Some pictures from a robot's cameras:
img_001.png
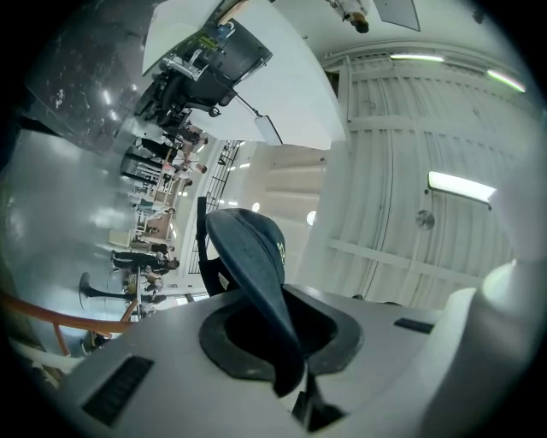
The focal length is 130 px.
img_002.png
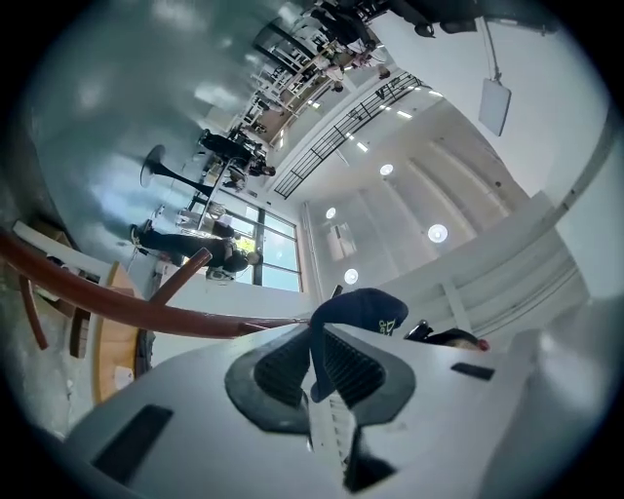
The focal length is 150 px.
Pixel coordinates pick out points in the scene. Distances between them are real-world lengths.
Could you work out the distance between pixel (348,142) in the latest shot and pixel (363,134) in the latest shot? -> 0.75 meters.
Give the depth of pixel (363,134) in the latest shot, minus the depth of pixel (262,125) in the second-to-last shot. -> 3.91 meters.
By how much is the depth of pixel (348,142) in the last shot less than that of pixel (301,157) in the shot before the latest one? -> 1.20 meters.
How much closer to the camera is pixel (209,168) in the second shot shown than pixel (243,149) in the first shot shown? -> 3.60 meters.
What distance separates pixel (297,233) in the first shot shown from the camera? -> 5.94 meters.
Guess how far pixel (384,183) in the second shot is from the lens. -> 5.81 meters.
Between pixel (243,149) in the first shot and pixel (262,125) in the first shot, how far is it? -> 7.19 meters.
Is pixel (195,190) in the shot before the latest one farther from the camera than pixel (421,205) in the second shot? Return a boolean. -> True
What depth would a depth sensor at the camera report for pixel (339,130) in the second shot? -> 4.99 meters.
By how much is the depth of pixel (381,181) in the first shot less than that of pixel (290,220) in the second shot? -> 5.42 meters.
